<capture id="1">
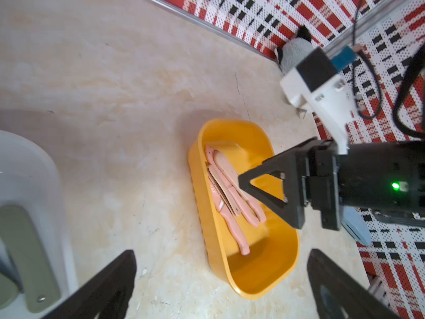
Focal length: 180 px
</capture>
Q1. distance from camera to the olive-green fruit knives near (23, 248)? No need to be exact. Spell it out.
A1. One hundred seventy-eight millimetres

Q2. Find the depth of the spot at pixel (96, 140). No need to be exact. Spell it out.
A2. Two hundred forty-four millimetres

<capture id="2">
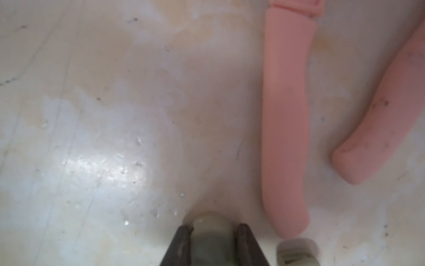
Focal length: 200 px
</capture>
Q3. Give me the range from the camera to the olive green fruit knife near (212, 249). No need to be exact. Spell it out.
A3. Eighty-five millimetres

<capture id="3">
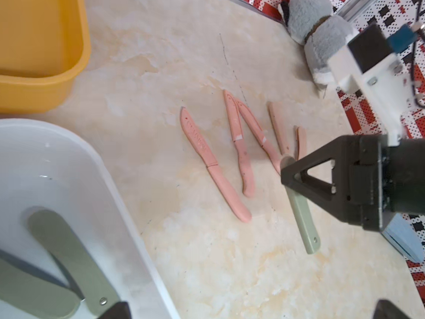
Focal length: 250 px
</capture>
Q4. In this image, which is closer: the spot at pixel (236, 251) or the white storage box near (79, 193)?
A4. The white storage box near (79, 193)

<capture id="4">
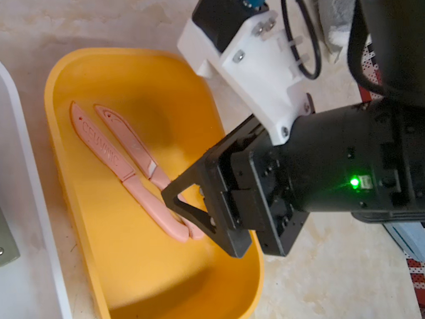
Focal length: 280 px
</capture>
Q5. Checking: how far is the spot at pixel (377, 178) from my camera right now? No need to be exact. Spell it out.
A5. One hundred fifty millimetres

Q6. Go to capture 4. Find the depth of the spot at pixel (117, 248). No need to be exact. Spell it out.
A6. Two hundred fifty-one millimetres

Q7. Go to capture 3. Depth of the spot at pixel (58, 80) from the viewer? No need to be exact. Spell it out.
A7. Two hundred twenty-six millimetres

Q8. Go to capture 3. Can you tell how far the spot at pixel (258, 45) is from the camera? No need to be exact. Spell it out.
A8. Five hundred twenty-four millimetres

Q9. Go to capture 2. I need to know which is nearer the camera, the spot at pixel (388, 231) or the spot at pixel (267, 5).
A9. The spot at pixel (267, 5)

